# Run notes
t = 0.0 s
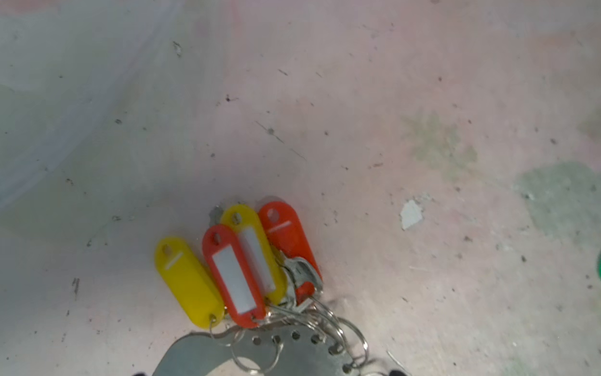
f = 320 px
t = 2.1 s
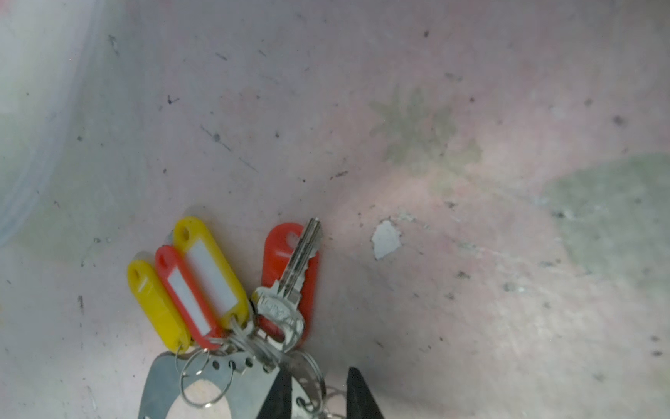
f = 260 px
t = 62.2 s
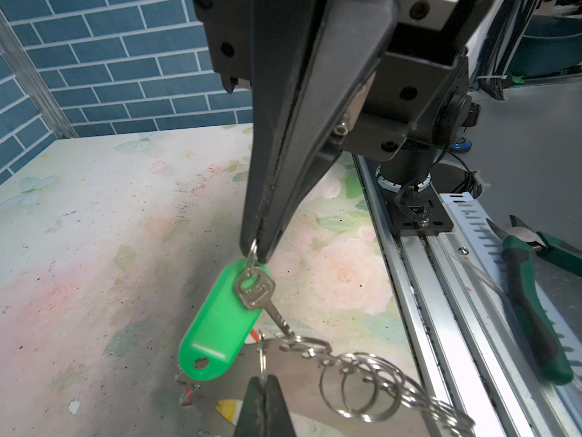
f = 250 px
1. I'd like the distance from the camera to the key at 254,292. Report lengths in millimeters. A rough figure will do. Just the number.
92
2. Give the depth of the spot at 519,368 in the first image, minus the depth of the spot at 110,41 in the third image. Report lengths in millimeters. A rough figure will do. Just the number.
-386
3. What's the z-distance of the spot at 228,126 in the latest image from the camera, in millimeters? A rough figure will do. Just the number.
586
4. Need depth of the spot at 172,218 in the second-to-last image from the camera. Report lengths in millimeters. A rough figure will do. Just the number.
113
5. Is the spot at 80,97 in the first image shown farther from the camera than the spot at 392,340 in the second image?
Yes
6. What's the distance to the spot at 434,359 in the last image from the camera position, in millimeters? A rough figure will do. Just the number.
235
